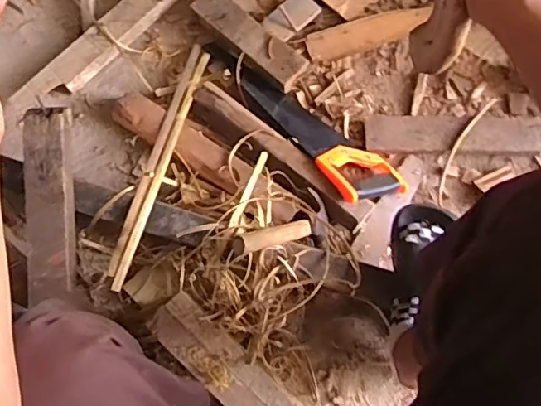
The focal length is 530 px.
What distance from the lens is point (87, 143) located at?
3.116ft

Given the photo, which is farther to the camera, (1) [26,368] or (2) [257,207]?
(2) [257,207]

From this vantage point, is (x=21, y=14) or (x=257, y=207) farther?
(x=21, y=14)

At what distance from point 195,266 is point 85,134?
32.1 centimetres

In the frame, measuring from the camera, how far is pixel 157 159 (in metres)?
0.899

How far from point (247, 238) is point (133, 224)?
0.718 feet

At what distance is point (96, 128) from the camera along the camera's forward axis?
0.960 metres

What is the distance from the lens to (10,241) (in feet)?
2.941

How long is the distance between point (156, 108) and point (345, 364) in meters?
0.541

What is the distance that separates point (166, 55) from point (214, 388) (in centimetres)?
60.8

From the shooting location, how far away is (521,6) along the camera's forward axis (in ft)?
1.319

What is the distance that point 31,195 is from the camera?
0.825 metres

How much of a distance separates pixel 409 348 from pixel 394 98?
0.483 m

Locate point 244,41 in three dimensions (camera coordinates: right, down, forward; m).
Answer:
(-0.046, -0.290, 0.954)

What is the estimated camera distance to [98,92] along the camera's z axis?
3.229 ft

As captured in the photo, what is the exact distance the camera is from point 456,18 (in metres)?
0.473

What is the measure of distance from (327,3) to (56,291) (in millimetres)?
715

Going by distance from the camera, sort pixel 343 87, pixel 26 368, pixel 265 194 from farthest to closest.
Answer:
1. pixel 343 87
2. pixel 265 194
3. pixel 26 368

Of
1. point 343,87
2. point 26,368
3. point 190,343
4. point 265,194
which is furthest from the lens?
point 343,87

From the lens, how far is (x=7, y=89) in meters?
0.988

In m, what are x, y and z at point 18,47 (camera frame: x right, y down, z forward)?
(-0.480, -0.296, 1.001)

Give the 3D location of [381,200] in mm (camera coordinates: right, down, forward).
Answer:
(193, -5, 941)

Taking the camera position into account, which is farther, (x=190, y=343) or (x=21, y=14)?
(x=21, y=14)
